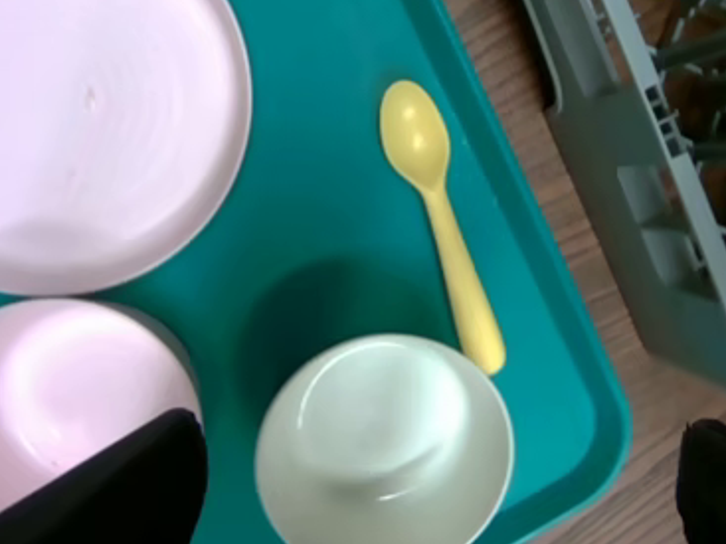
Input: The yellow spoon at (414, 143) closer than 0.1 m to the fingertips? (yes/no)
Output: No
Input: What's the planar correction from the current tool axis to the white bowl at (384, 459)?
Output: Left 0.031 m, down 0.188 m
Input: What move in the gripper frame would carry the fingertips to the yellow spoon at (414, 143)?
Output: Left 0.016 m, down 0.036 m, forward 0.235 m
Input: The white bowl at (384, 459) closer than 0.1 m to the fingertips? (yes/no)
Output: No
